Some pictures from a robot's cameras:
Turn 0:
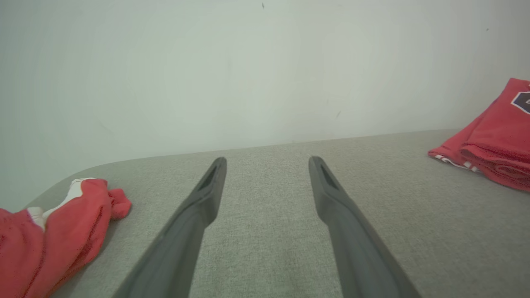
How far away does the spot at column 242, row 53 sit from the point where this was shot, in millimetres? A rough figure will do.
Roughly 434 mm

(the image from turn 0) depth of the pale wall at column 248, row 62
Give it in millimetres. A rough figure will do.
Roughly 443 mm

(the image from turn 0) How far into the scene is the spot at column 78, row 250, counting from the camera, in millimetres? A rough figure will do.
Roughly 159 mm

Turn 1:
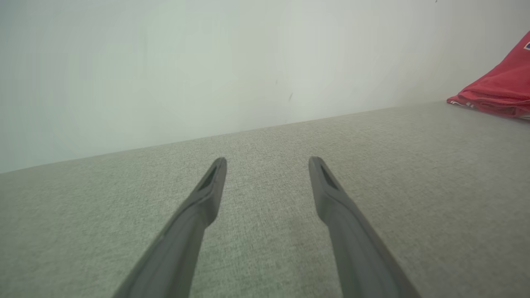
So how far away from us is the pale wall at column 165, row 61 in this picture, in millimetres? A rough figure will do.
Roughly 355 mm

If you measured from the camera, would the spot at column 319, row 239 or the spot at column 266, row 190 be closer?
The spot at column 319, row 239

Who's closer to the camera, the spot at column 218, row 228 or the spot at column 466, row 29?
The spot at column 218, row 228

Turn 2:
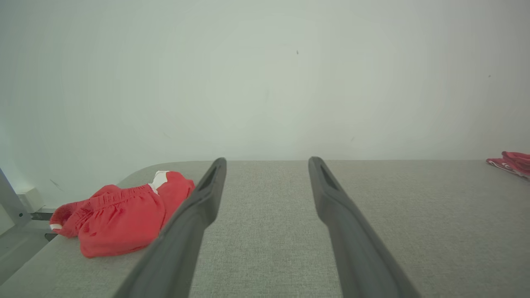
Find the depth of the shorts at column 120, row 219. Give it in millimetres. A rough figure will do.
Roughly 236 mm

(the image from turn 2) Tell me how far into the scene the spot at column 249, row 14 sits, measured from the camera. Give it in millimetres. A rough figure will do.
Roughly 494 mm

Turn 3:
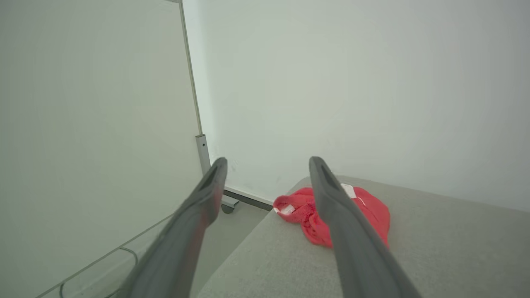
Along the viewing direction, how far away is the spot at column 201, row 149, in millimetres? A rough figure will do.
Roughly 944 mm

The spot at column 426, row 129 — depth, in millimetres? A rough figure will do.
Roughly 535 mm

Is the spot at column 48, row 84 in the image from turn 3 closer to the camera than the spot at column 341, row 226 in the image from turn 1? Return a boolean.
False

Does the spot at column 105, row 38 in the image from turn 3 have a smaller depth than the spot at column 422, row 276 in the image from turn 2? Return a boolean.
False

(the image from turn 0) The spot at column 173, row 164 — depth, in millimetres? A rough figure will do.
Roughly 328 mm

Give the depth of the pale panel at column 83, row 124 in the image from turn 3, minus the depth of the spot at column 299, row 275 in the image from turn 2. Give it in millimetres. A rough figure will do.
345 mm

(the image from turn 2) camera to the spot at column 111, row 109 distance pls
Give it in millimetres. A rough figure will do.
Roughly 591 mm

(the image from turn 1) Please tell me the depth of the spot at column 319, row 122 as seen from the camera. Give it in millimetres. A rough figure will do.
Roughly 310 mm

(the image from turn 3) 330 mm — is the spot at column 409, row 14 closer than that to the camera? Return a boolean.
False

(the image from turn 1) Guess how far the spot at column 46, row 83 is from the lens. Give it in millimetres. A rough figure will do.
Roughly 315 mm

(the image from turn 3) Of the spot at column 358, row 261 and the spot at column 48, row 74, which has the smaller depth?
The spot at column 358, row 261

